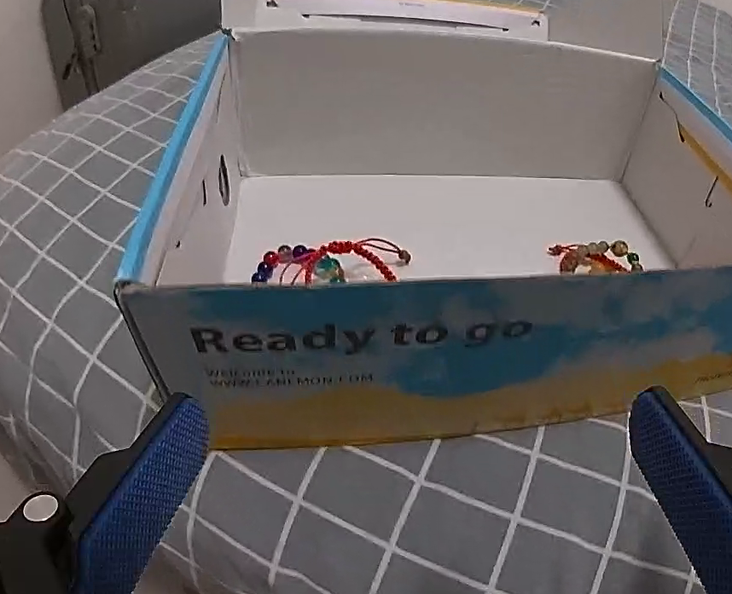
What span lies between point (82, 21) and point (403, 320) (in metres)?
0.739

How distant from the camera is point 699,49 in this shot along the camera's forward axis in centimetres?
77.0

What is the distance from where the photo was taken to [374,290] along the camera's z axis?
0.549ft

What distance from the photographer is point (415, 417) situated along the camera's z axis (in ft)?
0.773

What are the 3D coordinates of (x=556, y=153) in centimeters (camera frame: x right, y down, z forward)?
(15.5, -11.6, 39.7)

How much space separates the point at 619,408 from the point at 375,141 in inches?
9.98

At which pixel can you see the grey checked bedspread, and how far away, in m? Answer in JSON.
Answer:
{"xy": [506, 529], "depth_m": 0.222}

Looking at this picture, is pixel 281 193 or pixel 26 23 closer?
pixel 281 193

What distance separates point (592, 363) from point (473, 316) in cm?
7.6

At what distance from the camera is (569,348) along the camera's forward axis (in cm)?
20.7

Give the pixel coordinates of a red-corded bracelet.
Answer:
(334,261)

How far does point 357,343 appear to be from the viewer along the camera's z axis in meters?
0.188

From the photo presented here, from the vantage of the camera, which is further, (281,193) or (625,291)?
(281,193)

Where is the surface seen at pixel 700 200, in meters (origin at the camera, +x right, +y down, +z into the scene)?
(0.236, -0.065, 0.312)

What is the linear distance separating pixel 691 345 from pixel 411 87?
0.252 m

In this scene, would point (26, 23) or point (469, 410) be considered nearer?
point (469, 410)

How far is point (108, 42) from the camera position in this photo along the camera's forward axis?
0.633m

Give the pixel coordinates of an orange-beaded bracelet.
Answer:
[594,256]

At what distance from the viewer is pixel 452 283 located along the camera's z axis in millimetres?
168

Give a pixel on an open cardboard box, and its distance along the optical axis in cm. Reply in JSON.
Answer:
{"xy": [473, 370], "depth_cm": 21.1}

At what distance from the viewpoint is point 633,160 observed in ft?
1.296
